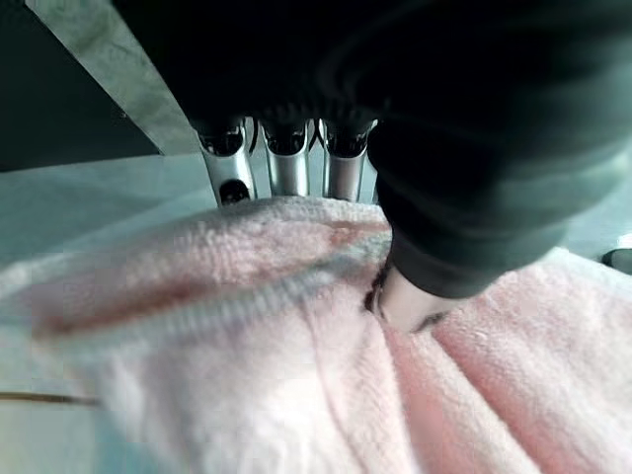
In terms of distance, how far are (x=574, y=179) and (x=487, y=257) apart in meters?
0.022

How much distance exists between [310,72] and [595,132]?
0.050 meters

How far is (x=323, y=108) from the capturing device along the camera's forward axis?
2.92 inches

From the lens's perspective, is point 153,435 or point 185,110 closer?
point 185,110

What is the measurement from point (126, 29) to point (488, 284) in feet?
0.814

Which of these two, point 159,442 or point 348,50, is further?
point 159,442

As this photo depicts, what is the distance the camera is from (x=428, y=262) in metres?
0.080

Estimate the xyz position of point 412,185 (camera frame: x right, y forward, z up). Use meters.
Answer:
(0.019, 0.064, 0.015)

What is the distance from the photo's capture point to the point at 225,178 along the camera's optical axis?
0.120 m

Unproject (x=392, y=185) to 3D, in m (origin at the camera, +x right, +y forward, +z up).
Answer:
(0.016, 0.072, 0.016)

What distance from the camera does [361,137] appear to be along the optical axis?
0.119 metres

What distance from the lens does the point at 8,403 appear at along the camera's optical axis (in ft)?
0.865

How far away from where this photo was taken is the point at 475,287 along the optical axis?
8.5 cm

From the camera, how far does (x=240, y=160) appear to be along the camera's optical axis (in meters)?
0.121

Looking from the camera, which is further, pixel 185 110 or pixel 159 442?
pixel 159 442

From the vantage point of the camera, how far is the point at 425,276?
0.089 metres

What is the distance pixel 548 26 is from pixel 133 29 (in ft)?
0.241

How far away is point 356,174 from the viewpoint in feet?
0.397

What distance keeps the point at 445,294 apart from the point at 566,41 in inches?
2.67

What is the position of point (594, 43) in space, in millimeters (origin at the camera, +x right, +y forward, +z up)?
(33, 37, 25)

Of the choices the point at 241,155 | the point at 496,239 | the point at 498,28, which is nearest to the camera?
the point at 498,28

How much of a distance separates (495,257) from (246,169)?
0.093 metres

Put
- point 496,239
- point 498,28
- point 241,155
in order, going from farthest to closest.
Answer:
point 241,155, point 496,239, point 498,28
